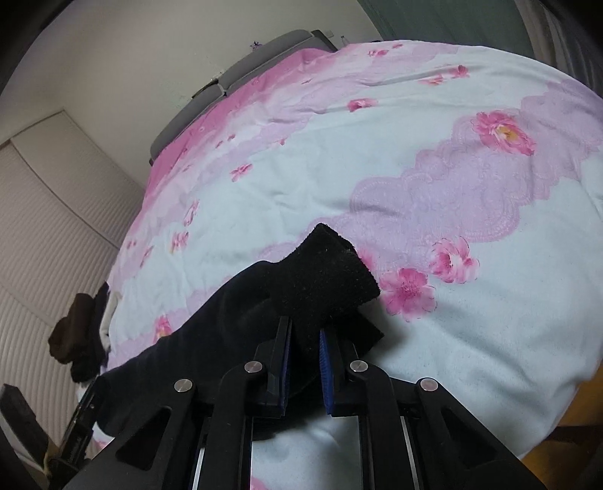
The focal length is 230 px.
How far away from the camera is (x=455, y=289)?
142 millimetres

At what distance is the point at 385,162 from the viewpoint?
0.793ft

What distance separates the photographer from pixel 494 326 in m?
0.110

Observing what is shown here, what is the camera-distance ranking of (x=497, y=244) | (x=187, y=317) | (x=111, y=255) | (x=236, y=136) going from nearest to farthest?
(x=497, y=244) < (x=187, y=317) < (x=236, y=136) < (x=111, y=255)

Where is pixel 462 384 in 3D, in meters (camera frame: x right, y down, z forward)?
(0.099, 0.079, 0.105)

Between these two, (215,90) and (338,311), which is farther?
(215,90)

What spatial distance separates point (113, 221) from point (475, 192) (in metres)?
2.349

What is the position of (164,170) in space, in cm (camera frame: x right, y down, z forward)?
(-95.9, -60.9, 129.4)

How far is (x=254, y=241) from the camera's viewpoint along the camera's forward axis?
31.2 centimetres

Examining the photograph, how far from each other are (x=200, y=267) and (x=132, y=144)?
2.465m

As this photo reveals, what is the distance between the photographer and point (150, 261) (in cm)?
45.5

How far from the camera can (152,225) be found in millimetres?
658

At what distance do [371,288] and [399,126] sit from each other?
253 millimetres

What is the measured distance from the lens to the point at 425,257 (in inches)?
6.69

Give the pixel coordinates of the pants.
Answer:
(324, 279)

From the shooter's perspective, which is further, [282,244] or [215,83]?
[215,83]

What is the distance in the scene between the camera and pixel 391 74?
338mm

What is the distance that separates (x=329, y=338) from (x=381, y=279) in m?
0.106
